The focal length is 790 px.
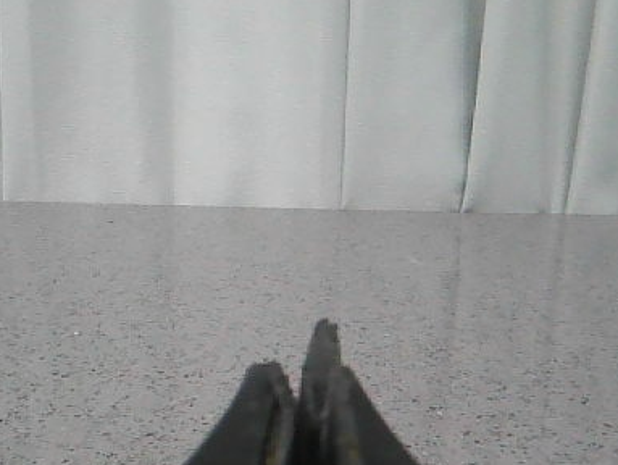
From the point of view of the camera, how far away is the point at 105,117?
28.78 inches

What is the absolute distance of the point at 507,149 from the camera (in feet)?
2.47

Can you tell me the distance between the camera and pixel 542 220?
75.1 centimetres

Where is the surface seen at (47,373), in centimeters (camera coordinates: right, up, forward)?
(-13.2, -7.1, 39.9)

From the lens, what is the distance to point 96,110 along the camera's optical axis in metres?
0.73

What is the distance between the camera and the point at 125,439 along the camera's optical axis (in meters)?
0.34

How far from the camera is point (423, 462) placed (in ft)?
1.07

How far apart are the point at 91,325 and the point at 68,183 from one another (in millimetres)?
320

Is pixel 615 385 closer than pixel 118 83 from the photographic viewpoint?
Yes

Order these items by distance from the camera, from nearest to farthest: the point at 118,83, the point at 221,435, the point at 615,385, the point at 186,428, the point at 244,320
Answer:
the point at 221,435 < the point at 186,428 < the point at 615,385 < the point at 244,320 < the point at 118,83

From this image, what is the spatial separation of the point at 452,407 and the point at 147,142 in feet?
1.50

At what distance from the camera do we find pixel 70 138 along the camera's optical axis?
0.73 m

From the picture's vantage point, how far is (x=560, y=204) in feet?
2.55

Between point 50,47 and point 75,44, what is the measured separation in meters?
0.02

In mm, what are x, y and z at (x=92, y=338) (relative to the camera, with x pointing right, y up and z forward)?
(-121, -59, 444)

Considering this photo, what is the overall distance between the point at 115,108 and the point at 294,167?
173mm

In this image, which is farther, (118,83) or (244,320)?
(118,83)

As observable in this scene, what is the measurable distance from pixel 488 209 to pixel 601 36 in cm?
18.7

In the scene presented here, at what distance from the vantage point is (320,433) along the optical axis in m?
0.11

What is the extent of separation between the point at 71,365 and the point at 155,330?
6.1cm

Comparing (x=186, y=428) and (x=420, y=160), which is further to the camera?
(x=420, y=160)

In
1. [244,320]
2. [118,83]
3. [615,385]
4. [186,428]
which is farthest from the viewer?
[118,83]

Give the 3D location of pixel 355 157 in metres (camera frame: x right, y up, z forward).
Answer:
(0.044, 0.071, 0.752)
